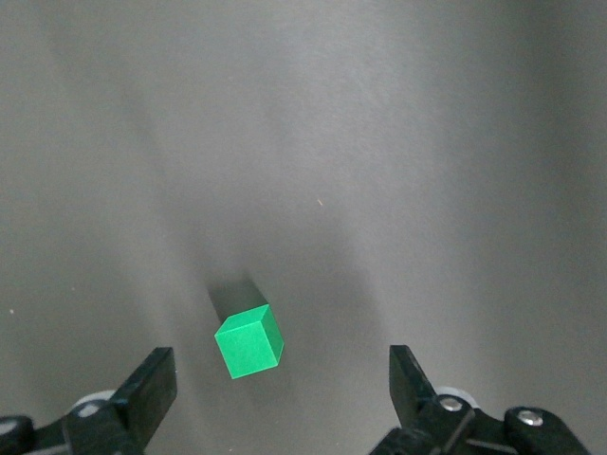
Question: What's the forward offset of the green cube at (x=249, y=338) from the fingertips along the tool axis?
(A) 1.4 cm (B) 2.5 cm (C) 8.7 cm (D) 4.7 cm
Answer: (C)

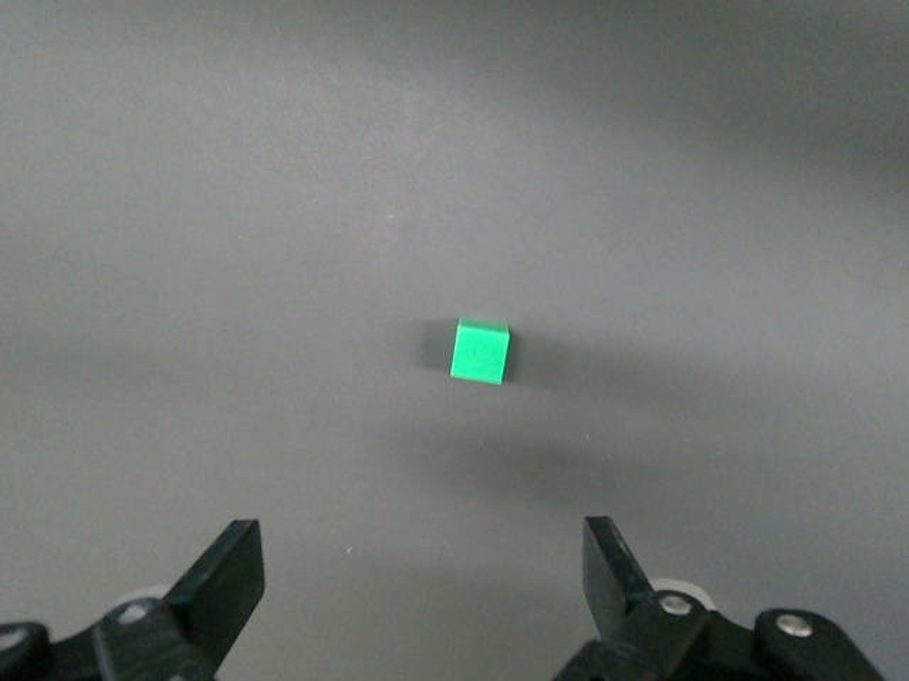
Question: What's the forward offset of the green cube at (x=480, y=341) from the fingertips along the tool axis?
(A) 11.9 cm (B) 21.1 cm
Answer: (B)

